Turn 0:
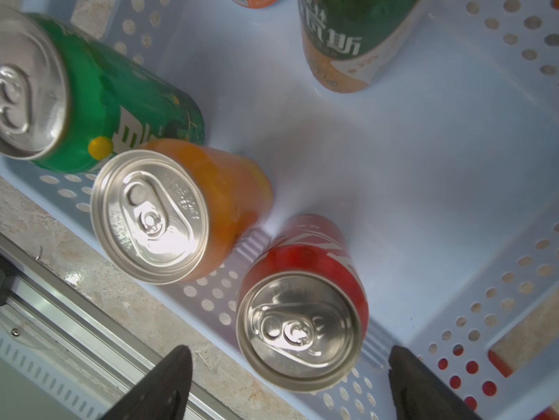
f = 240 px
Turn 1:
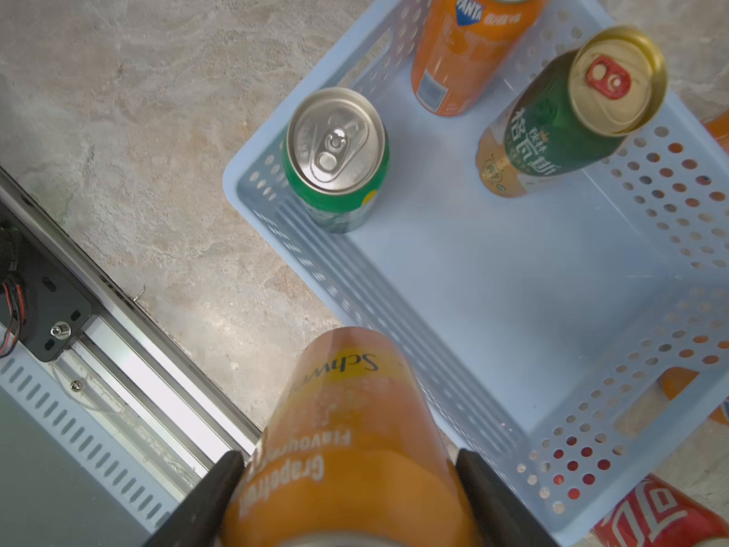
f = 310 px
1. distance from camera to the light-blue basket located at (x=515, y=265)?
29.4 cm
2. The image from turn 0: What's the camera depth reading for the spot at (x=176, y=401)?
7.7 cm
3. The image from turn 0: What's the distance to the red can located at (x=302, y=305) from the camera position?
9.8 cm
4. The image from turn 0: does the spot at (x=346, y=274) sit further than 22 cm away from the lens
no
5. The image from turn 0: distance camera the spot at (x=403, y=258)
19.6 cm
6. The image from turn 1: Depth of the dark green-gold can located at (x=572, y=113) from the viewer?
18.1 cm
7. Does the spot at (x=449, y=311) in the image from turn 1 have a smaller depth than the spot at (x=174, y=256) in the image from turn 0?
no
